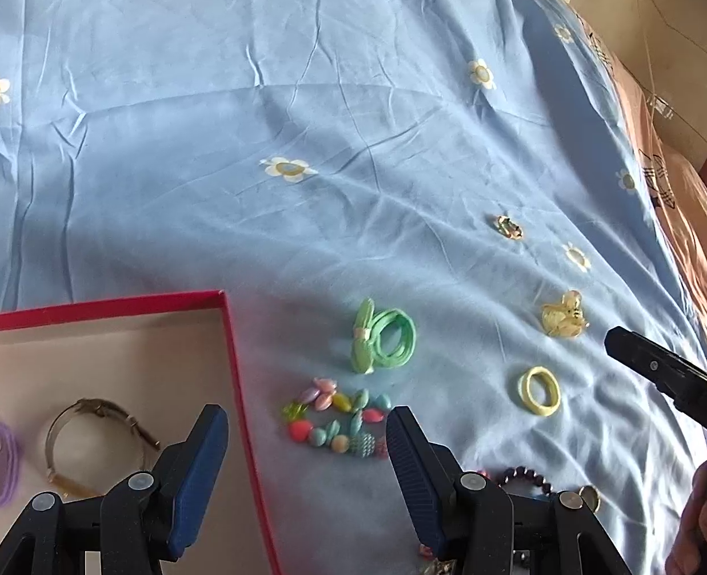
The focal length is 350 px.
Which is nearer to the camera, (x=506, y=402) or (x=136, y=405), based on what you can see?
(x=136, y=405)

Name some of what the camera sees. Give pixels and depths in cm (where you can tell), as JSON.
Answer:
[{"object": "colourful bead bracelet", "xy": [338, 420]}, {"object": "green hair tie", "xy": [383, 337]}, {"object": "purple hair tie", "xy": [0, 463]}, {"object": "red box", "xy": [232, 348], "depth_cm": 16.7}, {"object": "metal watch", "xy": [95, 445], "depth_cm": 12.9}]

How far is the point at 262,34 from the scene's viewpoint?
29.8 cm

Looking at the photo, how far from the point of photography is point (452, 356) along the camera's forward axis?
0.217m

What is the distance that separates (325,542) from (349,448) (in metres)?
0.051

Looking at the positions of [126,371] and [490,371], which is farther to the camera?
[490,371]

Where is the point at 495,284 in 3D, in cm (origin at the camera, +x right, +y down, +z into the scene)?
(11.4, -0.5, 26.6)

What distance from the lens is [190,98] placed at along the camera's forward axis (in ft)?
0.931

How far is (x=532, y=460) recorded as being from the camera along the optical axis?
7.26 inches

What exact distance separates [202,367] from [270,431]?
0.164ft

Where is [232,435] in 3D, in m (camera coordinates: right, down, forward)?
(-0.058, 0.072, 0.153)

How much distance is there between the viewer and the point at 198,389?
16.5cm

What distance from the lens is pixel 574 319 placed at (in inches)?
9.59

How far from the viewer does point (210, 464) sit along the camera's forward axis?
83 mm

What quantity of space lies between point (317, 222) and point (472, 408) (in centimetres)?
16.9

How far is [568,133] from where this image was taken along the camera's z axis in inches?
18.43

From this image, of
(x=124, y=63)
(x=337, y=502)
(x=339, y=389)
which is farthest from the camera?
(x=124, y=63)

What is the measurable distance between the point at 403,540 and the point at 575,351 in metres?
0.203
